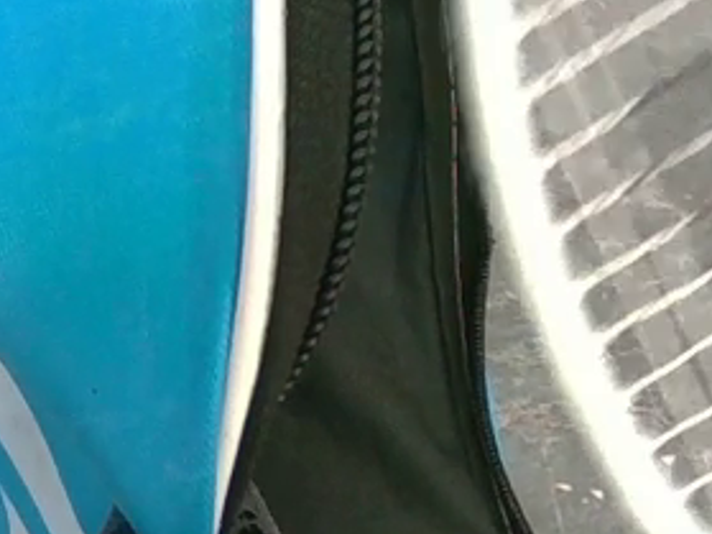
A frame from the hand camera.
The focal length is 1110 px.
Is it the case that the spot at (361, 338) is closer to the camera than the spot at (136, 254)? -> no
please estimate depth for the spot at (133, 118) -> 10.6 centimeters
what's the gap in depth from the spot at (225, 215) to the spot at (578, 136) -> 24.4 centimeters
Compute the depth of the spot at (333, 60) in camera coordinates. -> 11.2 centimeters
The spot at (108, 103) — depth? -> 10.6 centimeters
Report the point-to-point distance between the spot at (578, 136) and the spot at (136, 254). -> 25.9 centimeters
